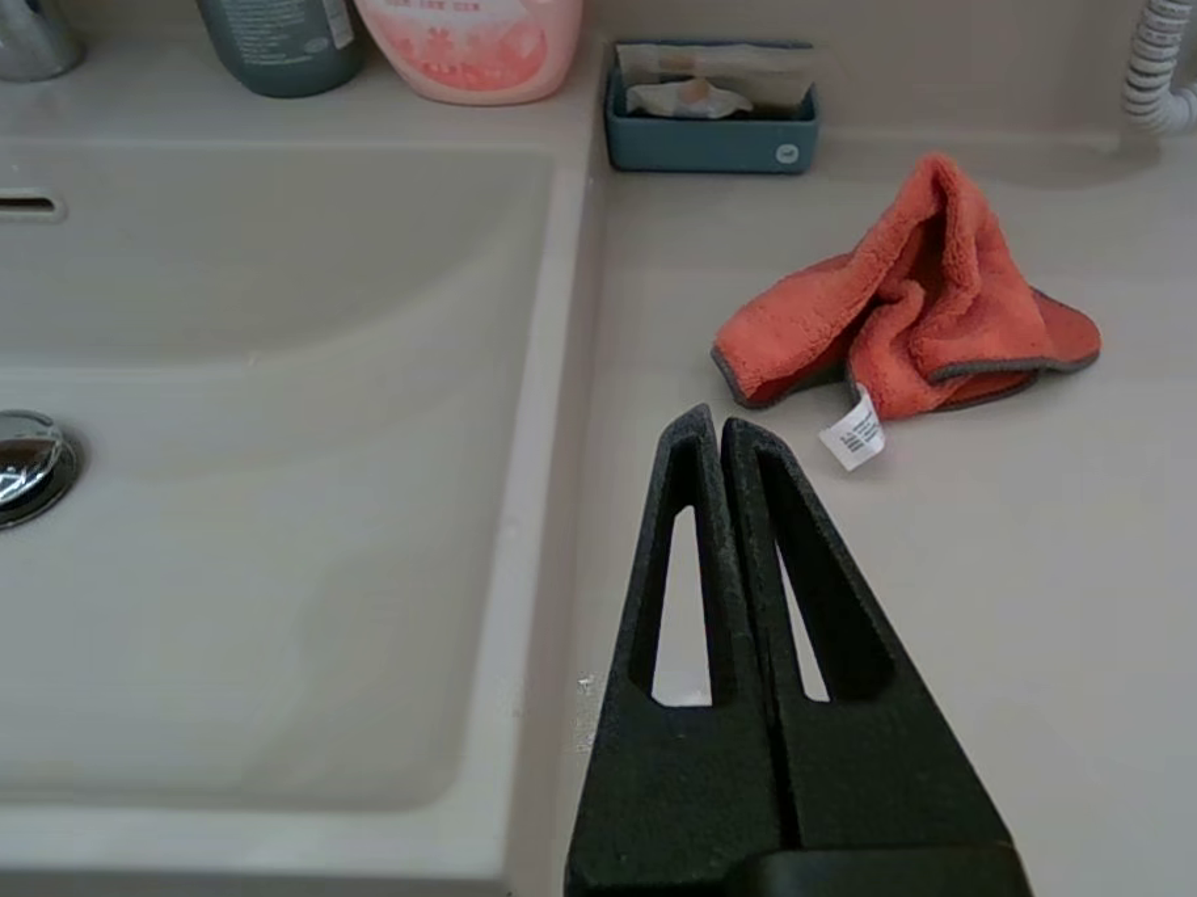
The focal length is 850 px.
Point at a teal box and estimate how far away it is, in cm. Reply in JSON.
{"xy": [740, 146], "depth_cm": 42.2}
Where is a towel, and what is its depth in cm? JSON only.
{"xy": [914, 310], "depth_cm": 34.1}
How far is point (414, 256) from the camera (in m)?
0.406
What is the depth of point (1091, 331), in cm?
37.1
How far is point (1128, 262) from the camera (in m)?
0.400
